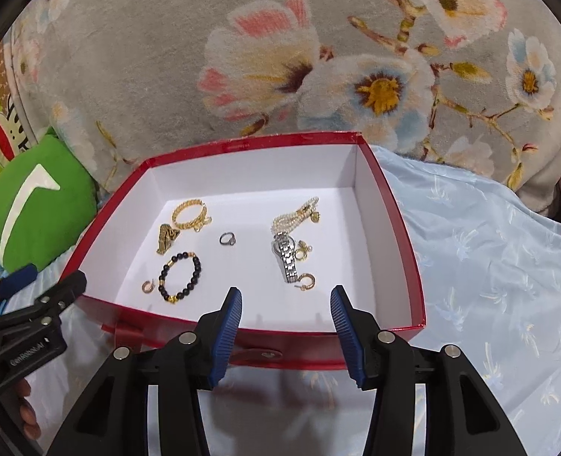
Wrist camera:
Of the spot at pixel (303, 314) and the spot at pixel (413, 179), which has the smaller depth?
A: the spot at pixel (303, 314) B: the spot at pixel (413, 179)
A

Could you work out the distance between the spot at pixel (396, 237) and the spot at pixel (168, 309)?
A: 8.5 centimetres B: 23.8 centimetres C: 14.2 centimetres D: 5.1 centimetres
B

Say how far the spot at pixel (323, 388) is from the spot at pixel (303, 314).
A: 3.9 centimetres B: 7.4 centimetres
B

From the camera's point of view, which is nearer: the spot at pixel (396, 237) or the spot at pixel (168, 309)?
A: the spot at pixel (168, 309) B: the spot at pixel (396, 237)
B

